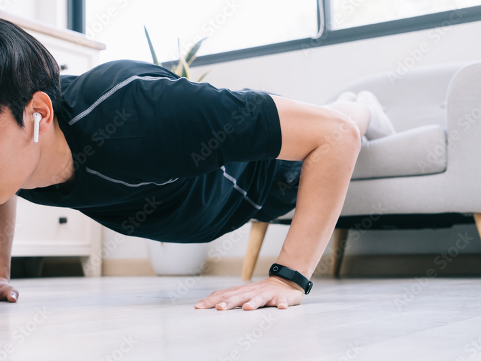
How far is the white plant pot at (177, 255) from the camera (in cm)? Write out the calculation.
Edges: (148, 252), (207, 255)
Actual size ≈ 26.9 cm
Size in pixels = √((207 − 148)² + (255 − 252)²) = 59 px
Focal length ≈ 610 px
Depth = focal length × actual size / size in pixels = 610 × 26.9 / 59 = 278.1 cm
